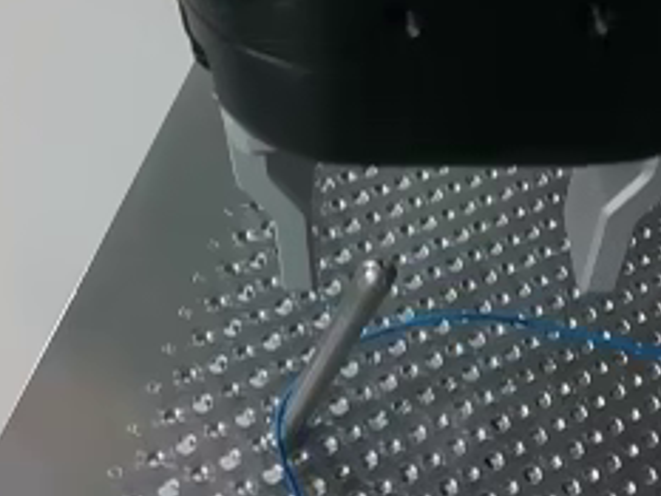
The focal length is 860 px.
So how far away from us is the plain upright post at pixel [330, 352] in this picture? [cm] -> It's 30.8 cm away.
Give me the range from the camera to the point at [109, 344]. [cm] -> The depth is 39.9 cm.
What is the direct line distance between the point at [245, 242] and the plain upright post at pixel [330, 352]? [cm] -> Estimated: 14.6 cm.
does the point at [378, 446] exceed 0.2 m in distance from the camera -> Yes
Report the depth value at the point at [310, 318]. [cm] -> I'd estimate 42.8 cm.
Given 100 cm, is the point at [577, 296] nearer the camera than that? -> Yes
